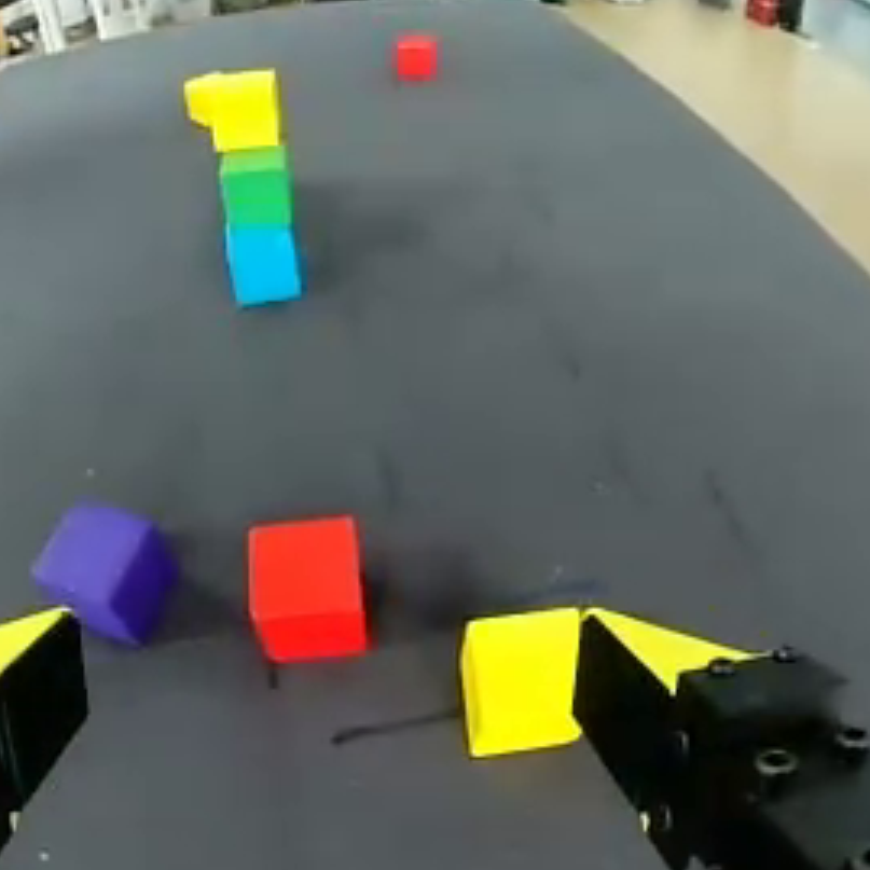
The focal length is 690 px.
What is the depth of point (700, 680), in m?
0.069
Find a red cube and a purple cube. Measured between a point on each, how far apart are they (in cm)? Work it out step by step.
Red cube: pixel (308, 612), depth ≈ 16.9 cm
Purple cube: pixel (108, 564), depth ≈ 18.1 cm
Difference across the image ≈ 5.9 cm
Depth difference = 18.1 - 16.9 = 1.2 cm
Distance = √(difference across the image² + depth difference²) = √(5.9² + 1.2²) = 6.0 cm
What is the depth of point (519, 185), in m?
0.378
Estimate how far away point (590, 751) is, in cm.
15.9
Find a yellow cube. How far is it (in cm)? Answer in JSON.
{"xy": [515, 654], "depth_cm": 15.3}
